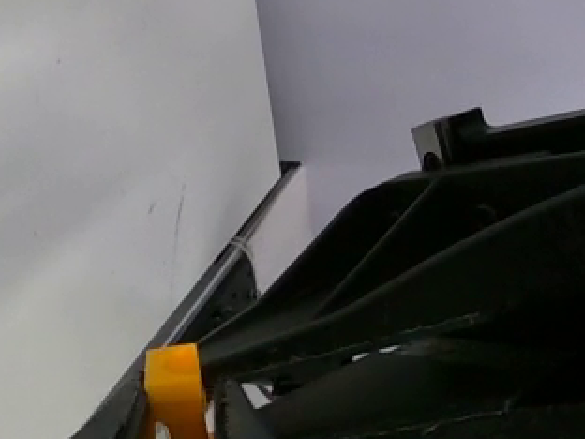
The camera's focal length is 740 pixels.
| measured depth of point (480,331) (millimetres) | 150 |
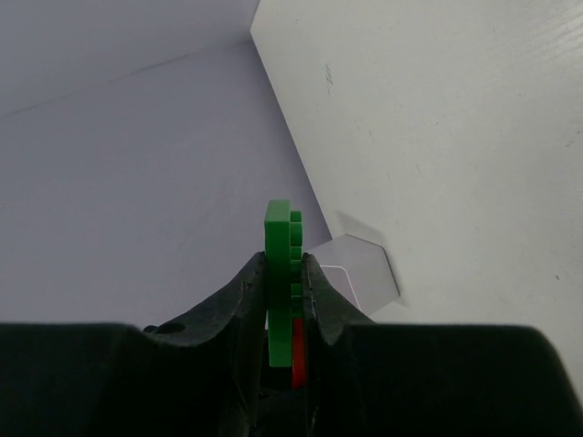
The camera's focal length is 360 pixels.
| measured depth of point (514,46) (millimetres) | 227 |
